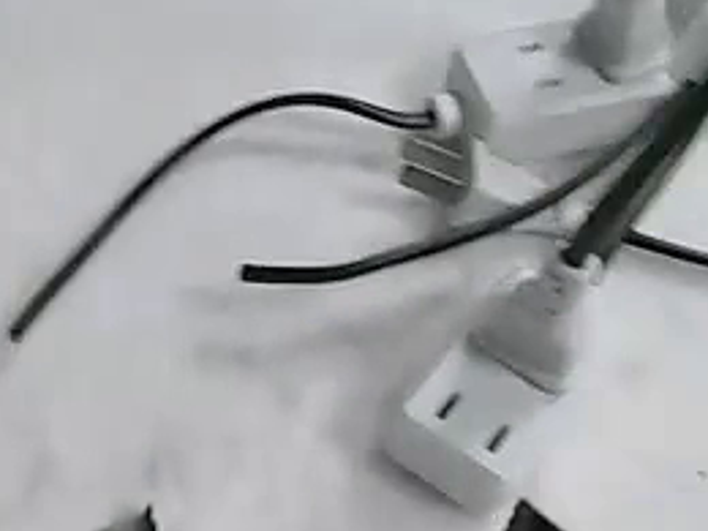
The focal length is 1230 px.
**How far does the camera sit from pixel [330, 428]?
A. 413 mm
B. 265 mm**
B

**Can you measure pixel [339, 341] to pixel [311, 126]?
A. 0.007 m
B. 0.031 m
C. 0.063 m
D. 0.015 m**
C

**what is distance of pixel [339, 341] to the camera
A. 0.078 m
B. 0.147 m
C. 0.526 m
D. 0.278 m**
D

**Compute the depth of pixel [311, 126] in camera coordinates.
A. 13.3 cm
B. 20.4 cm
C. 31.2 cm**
C

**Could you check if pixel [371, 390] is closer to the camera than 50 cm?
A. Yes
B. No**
A

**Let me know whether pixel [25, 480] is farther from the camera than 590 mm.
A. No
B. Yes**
A

